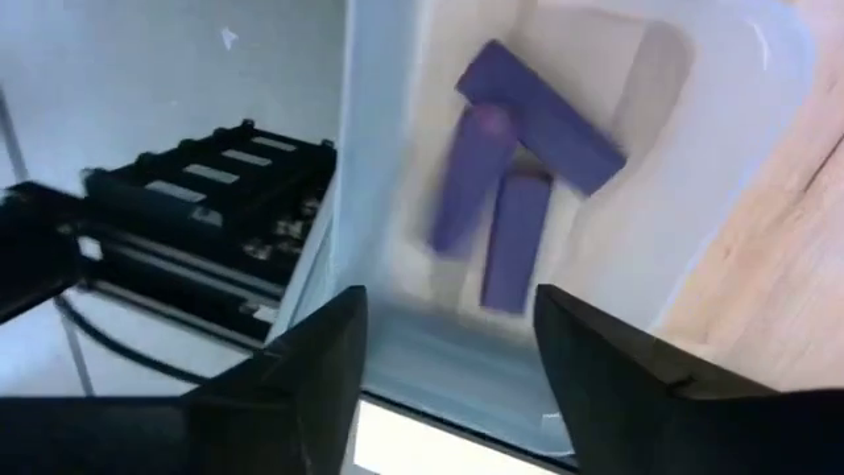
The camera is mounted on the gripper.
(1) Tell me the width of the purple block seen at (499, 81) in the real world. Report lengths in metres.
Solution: 0.02m
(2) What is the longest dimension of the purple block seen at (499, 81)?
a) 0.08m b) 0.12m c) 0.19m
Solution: a) 0.08m
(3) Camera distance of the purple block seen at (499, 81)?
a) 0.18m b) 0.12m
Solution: a) 0.18m
